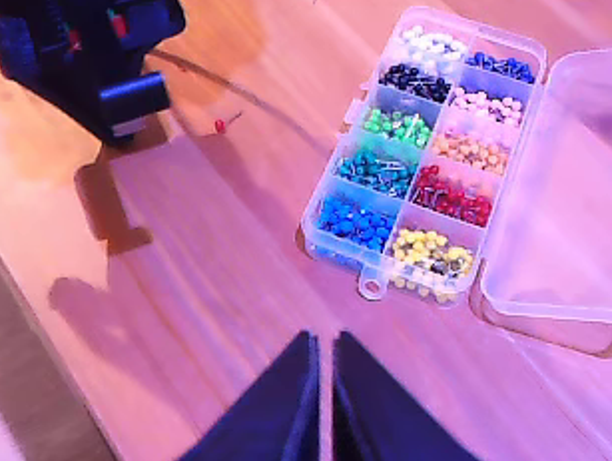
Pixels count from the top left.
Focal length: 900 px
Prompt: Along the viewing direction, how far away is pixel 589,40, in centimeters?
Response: Roughly 40.1 centimeters

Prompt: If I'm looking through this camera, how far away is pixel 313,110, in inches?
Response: Roughly 14.7 inches

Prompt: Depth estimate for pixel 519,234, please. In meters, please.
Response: Roughly 0.343 meters

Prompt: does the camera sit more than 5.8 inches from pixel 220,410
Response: Yes

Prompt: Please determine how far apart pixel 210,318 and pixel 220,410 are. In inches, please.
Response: Roughly 1.3 inches

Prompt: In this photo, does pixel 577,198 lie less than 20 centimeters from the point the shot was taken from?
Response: No

